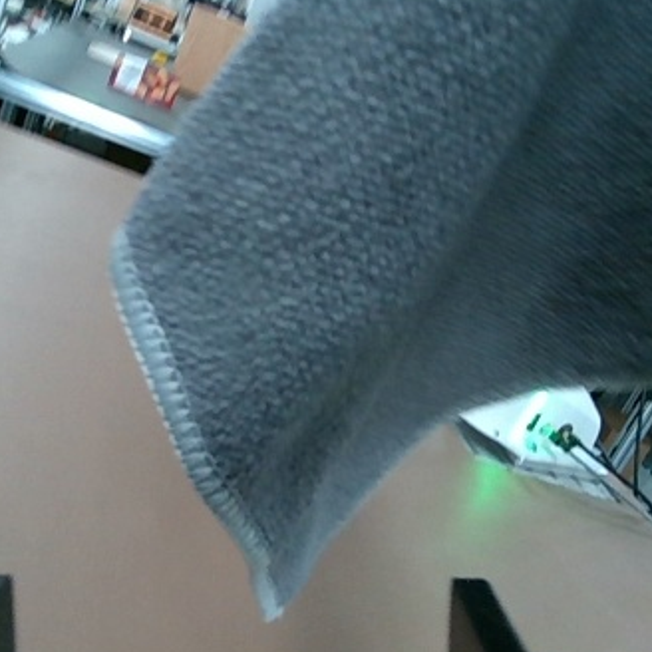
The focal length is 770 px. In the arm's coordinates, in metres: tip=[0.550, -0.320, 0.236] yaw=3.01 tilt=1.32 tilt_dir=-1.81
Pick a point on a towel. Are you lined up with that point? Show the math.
Towel: at (436, 177)
Spot straight below the gripper: (234, 596)
Offset right in the image ≈ -0.001 m
Offset up in the image ≈ -0.008 m, ignoring height (the point only appears above the landing spot because of the viewpoint)
Image right, in the arm's axes = (cos(yaw), sin(yaw)) = (cos(3.01), sin(3.01)) = (-0.991, 0.131)
Image up, in the arm's axes = (-sin(yaw), cos(yaw)) = (-0.131, -0.991)
Move = offset right · image right + offset up · image up = -0.001 · (-0.991, 0.131) + (-0.008) · (-0.131, -0.991) = (0.002, 0.008) m
Target = tip + move = (0.550, -0.320) + (0.002, 0.008) = (0.552, -0.312) m
Distance to move = √(0.002² + 0.008²) = 0.008 m
Lined up (within 0.02 m)? 0.008 < 0.02, so yes
